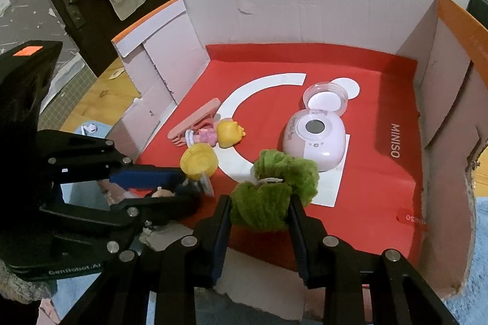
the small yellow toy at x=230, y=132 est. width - 0.9 in
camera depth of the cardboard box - 5.7 in
